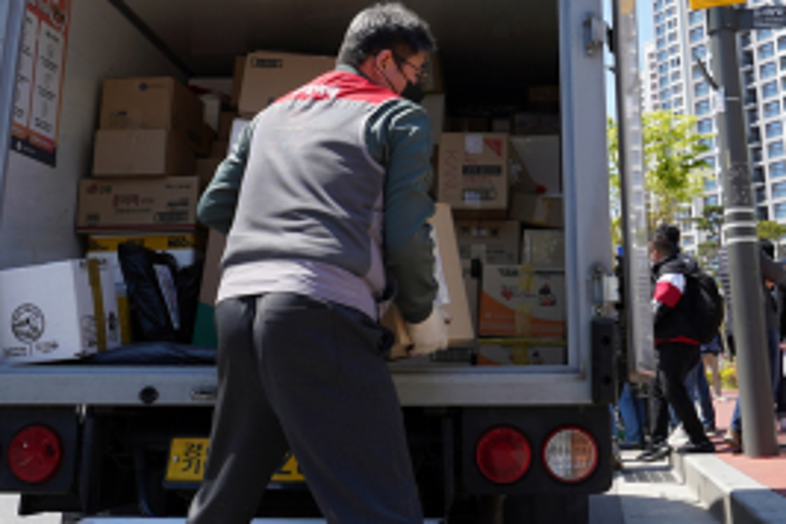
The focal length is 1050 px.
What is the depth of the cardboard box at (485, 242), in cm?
498.0
